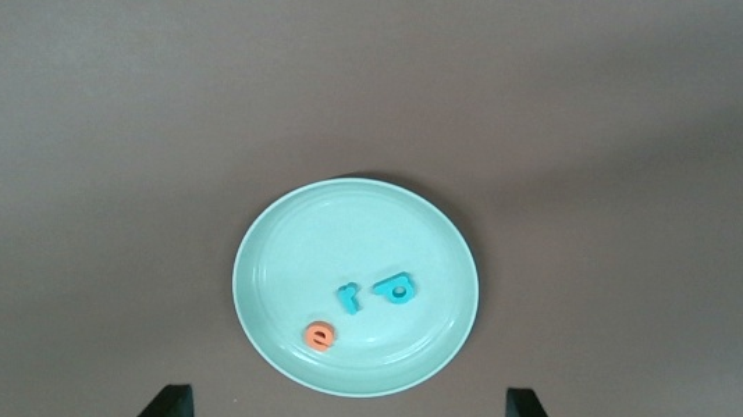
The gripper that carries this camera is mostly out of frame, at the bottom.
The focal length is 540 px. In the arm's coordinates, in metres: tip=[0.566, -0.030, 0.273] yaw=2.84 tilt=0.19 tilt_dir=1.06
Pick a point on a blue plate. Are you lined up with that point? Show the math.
Blue plate: pixel (351, 257)
Where the gripper would land: (386, 183)
Error right in the picture ~ -0.030 m
Error up in the picture ~ -0.069 m
Picture right, in the arm's axes = (cos(yaw), sin(yaw)) = (cos(2.84), sin(2.84)) = (-0.955, 0.297)
Picture up, in the arm's axes = (-sin(yaw), cos(yaw)) = (-0.297, -0.955)
Move = error right * picture right + error up * picture up = -0.030 * (-0.955, 0.297) + (-0.069) * (-0.297, -0.955) = (0.049, 0.057) m
Target = tip + move = (0.566, -0.030) + (0.049, 0.057) = (0.615, 0.027) m
Length of the move = sqrt(0.049**2 + 0.057**2) = 0.075 m
Lined up (within 0.02 m)? 0.075 >= 0.02, so no
